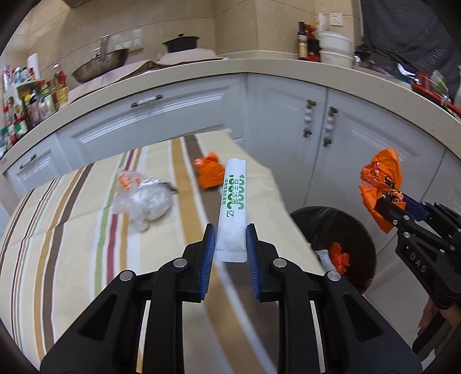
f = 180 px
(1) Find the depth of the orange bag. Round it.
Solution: 14 cm.
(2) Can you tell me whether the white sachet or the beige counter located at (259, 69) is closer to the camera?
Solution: The white sachet.
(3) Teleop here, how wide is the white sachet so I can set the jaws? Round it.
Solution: 2 cm.
